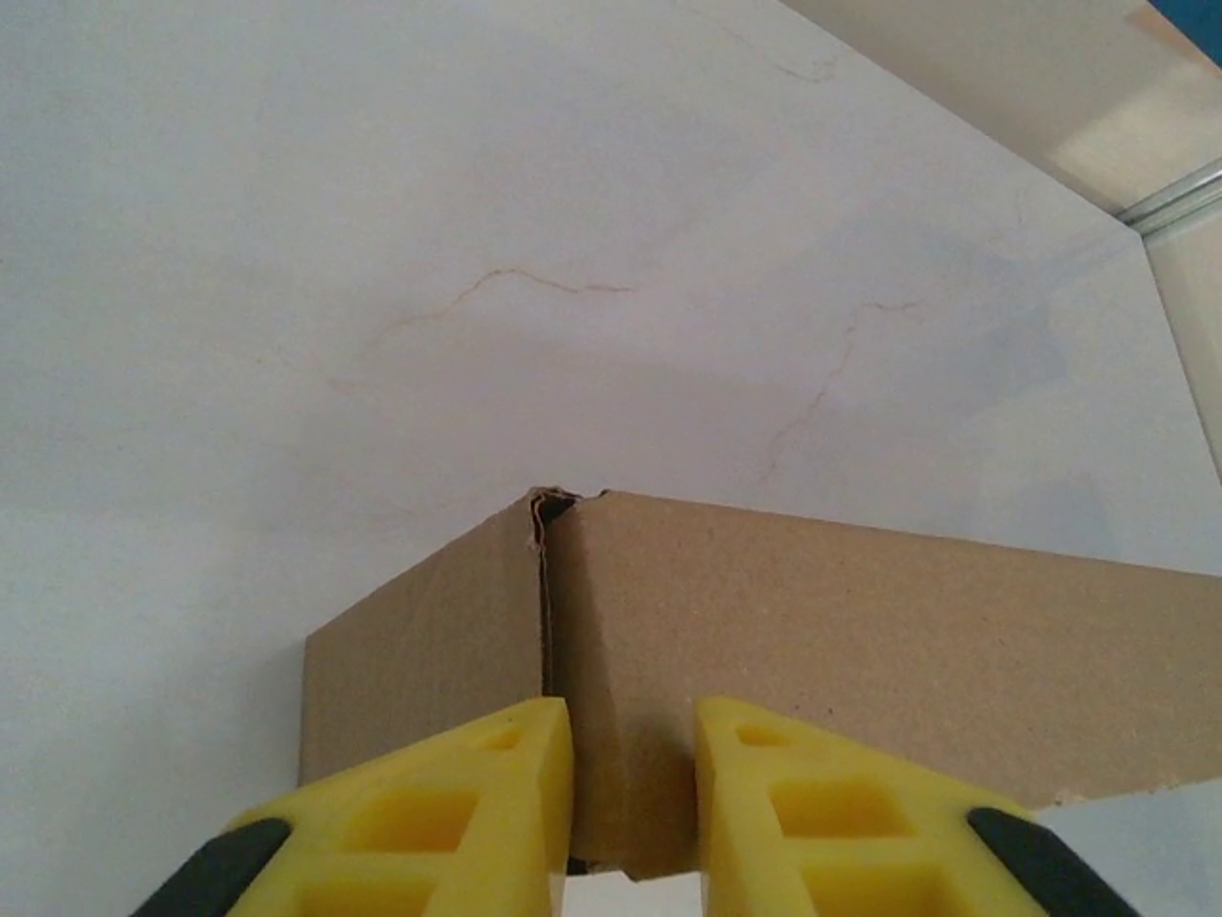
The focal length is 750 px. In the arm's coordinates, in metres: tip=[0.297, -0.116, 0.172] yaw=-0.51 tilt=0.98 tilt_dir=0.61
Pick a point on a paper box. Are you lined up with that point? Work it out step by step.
Paper box: at (860, 650)
Spot straight below the gripper: (624, 737)
Gap right in the image ≈ 0.046 m
Gap up in the image ≈ 0.014 m
Image right, in the arm's axes = (cos(yaw), sin(yaw)) = (cos(-0.51), sin(-0.51)) = (0.873, -0.488)
Image up, in the arm's axes = (-sin(yaw), cos(yaw)) = (0.488, 0.873)
Move = gap right · image right + gap up · image up = 0.046 · (0.873, -0.488) + 0.014 · (0.488, 0.873) = (0.047, -0.010) m
Goal = tip + move = (0.297, -0.116) + (0.047, -0.010) = (0.344, -0.126) m
Distance to move = √(0.047² + (-0.010)²) = 0.048 m
Lined up (within 0.02 m)? 0.048 ≥ 0.02, so no
